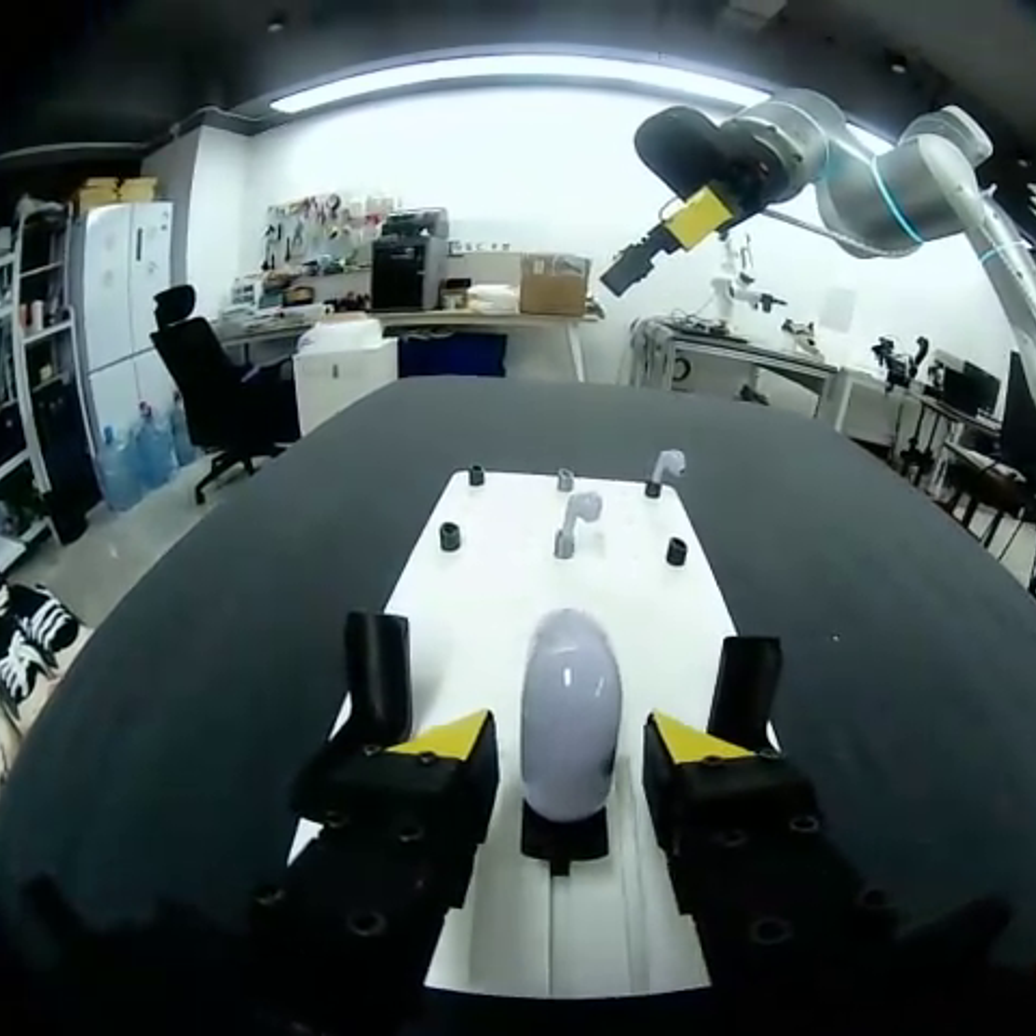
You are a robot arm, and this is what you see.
What would you say the width of the case at pixel <573, 693> is (millimetres)?
=> approximately 23 millimeters
